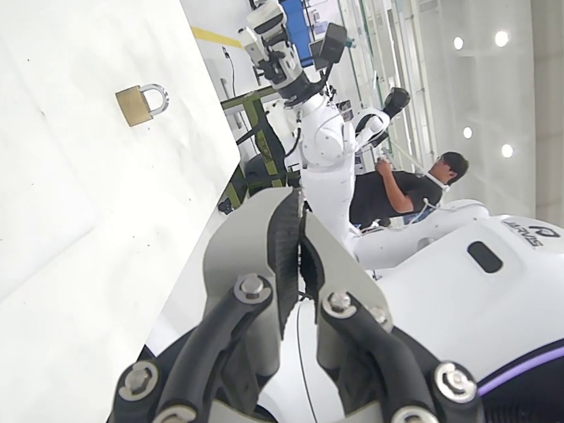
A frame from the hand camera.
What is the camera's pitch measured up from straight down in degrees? about 79°
